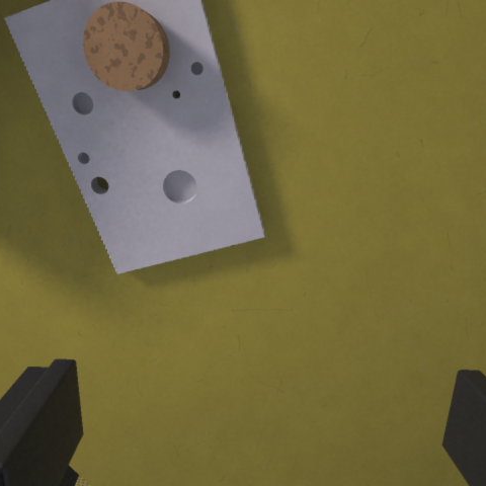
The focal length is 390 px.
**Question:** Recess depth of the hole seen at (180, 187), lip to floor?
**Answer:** 6 millimetres.

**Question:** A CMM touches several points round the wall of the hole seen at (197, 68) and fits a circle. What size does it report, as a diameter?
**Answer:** 6 millimetres.

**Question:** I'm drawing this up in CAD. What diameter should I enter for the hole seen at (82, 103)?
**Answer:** 12 millimetres.

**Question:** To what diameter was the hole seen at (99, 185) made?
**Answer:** 11 millimetres.

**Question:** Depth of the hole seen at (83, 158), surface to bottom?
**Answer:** 6 millimetres.

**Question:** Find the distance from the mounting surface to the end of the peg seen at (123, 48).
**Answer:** 19 millimetres.

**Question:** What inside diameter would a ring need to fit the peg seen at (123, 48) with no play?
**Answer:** 38 millimetres.

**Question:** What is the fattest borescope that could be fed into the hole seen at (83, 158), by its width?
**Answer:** 7 millimetres.

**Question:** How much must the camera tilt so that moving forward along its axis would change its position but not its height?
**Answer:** 67 deg.

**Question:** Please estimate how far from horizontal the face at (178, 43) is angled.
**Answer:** 0 deg.

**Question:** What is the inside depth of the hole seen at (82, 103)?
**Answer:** 7 millimetres.

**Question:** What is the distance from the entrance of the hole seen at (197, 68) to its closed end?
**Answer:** 7 millimetres.

